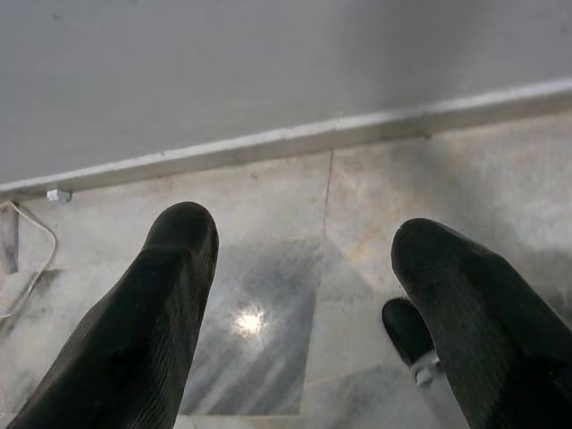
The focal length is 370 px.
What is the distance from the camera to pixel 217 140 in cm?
68.7

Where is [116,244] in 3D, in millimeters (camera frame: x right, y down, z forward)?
(-389, 63, 832)

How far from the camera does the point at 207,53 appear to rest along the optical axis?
0.45 metres

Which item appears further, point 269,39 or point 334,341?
point 334,341

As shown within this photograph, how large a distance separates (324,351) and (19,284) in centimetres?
76.7

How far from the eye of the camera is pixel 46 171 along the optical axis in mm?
781

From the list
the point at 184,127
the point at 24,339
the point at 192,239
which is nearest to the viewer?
the point at 192,239

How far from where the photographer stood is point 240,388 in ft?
2.25

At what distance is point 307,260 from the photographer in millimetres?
697

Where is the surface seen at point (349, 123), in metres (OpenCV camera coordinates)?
(0.106, -0.161, 0.635)

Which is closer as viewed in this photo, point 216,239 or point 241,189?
point 216,239

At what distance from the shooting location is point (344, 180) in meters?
0.70

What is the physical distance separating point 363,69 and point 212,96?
22.0 cm

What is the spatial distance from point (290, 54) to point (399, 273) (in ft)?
1.37

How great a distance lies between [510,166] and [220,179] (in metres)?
0.55

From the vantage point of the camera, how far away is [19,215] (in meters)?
0.94

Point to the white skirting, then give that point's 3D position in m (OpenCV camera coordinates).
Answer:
(295, 138), at (0.014, -0.143, 0.669)

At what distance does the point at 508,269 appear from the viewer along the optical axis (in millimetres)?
71
